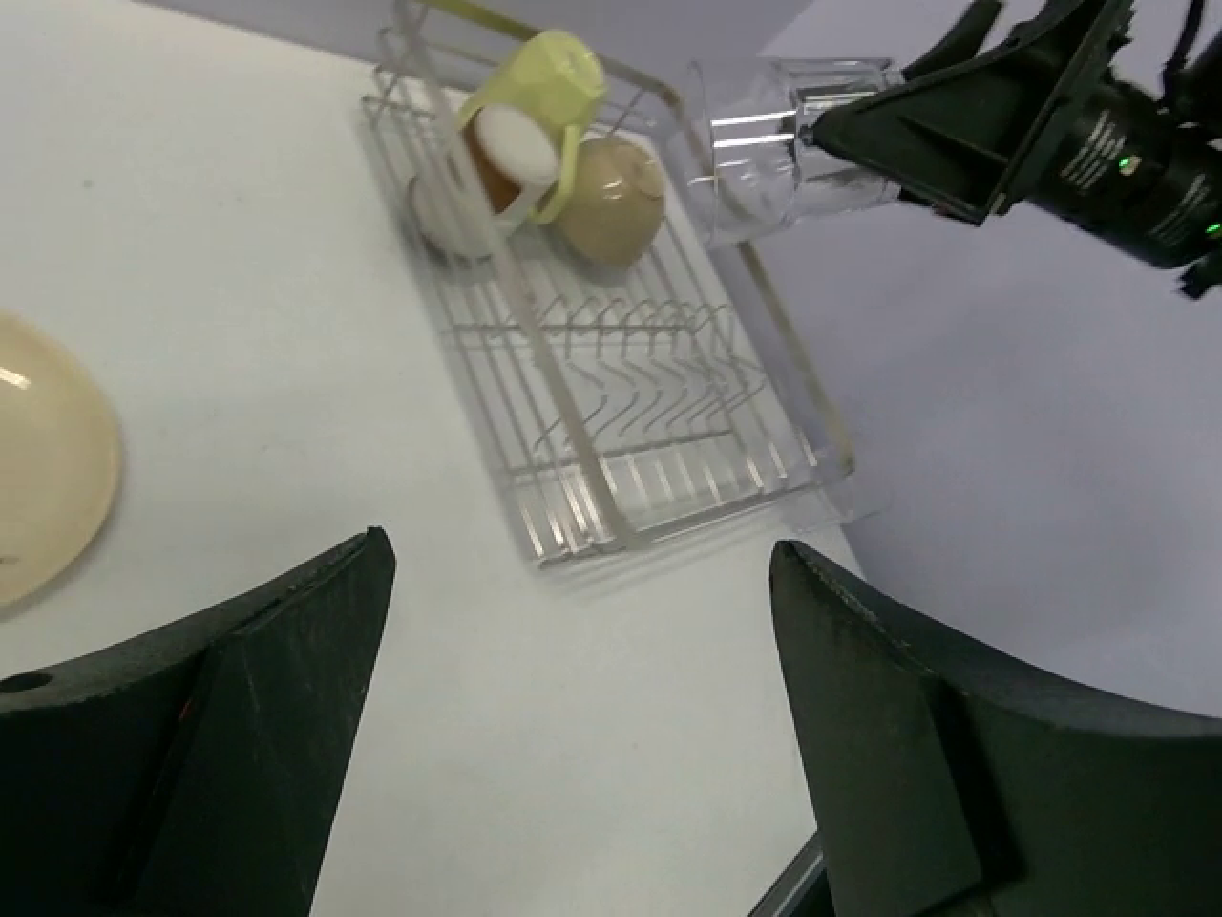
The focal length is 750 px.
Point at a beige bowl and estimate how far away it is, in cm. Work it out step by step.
Location: (613, 218)
Edge pixels: (596, 263), (633, 144)
Size in the image = √((633 − 596)² + (263 − 144)²) = 125 px
Physical size ≈ 10.4 cm
Distance from the camera = focal length × physical size ÷ size in the image = 750 × 10.4 ÷ 125 = 62.4 cm
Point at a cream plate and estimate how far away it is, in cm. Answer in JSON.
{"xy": [62, 457], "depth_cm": 33.8}
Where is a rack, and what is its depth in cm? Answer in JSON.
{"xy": [634, 421], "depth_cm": 63.3}
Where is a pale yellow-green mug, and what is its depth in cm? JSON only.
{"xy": [554, 81], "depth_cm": 51.9}
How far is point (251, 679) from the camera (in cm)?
9.3
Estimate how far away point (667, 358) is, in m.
0.709
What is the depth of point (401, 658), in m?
0.414
